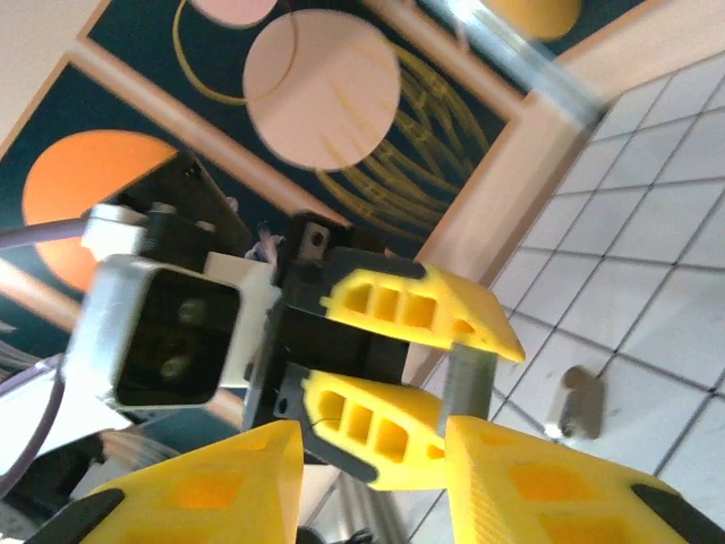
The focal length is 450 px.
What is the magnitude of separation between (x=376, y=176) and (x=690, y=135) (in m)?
0.429

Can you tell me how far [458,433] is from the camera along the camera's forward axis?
0.080m

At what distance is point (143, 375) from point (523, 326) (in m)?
0.525

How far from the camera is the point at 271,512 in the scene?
0.069 m

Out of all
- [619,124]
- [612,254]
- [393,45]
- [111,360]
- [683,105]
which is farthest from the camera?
[393,45]

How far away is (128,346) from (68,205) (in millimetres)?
689

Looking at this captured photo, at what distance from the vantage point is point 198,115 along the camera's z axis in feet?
2.297

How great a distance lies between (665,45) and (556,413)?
0.517m

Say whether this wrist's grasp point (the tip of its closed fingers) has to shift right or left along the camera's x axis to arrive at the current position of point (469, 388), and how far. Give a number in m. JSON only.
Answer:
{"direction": "right", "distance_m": 0.028}

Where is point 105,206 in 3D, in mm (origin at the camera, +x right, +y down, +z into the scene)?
(-88, -24, 153)

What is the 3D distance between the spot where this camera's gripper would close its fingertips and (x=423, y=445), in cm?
4.0

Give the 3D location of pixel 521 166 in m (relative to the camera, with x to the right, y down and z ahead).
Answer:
(0.281, -0.195, 0.786)

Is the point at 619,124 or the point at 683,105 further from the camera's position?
the point at 619,124

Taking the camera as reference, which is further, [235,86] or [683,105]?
[235,86]

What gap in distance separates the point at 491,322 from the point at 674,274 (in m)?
0.377

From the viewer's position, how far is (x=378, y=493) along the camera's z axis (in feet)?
2.105

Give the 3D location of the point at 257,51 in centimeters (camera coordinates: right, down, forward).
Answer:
(-16.5, -35.7, 70.4)

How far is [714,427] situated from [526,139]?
58.9 cm

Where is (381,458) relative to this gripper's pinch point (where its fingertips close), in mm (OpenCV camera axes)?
(4, 20, 41)

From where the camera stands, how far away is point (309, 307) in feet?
0.527

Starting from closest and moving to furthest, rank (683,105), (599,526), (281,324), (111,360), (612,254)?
1. (599,526)
2. (111,360)
3. (281,324)
4. (612,254)
5. (683,105)

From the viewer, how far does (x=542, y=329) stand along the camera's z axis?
538mm

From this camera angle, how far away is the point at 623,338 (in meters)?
0.421

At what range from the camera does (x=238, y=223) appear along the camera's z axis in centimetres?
24.1

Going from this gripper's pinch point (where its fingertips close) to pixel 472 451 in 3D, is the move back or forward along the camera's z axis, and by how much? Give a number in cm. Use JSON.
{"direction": "back", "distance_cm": 2.0}

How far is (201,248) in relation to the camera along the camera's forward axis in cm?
14.9

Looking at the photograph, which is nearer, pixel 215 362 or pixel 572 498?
pixel 572 498
